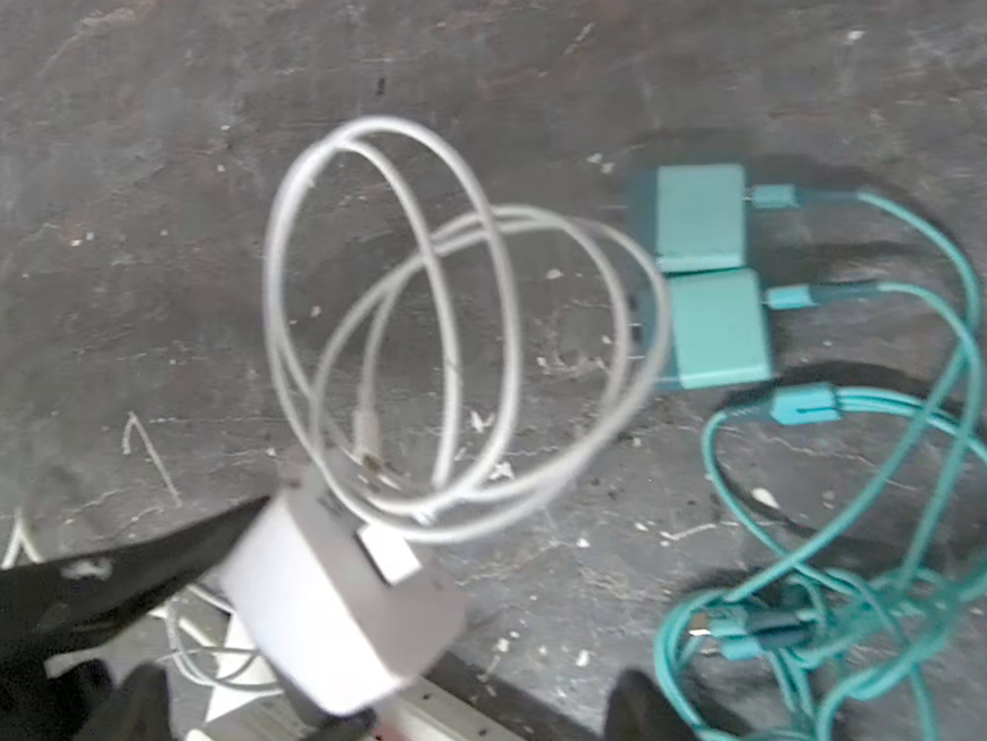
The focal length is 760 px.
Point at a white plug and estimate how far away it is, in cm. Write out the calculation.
Location: (349, 613)
Edges: (245, 531), (424, 672)
Apparent span = √((424 - 245)² + (672 - 531)²) = 228 px
Actual span ≈ 5.2 cm
Depth = focal length · actual span / apparent span = 760 · 5.2 / 228 = 17.3 cm
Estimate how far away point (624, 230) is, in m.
0.345
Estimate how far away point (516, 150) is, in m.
0.377
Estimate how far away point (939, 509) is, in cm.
25.9
